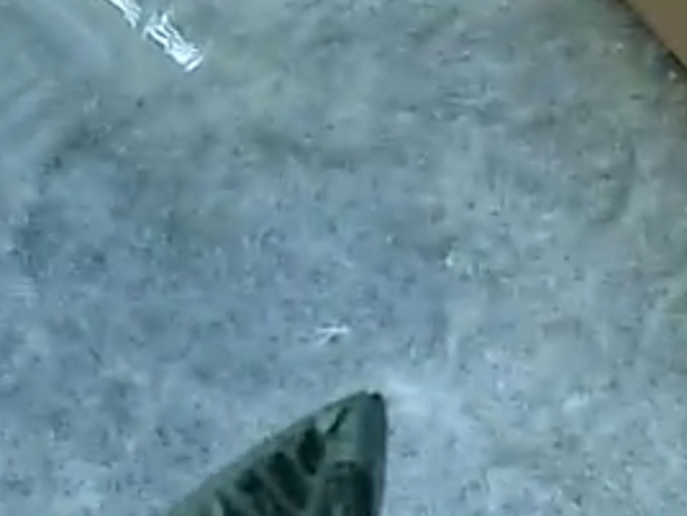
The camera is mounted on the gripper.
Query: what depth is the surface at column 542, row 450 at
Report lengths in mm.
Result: Approximately 216 millimetres.
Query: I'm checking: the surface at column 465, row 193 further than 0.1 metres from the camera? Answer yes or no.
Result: Yes
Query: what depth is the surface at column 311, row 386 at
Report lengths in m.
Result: The camera is 0.224 metres from the surface at column 311, row 386.
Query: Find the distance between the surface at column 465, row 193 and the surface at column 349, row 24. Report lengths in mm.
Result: That's roughly 45 millimetres.
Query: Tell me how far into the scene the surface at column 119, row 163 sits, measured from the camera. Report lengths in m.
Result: Approximately 0.241 metres.
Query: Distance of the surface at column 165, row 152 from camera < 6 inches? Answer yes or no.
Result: No
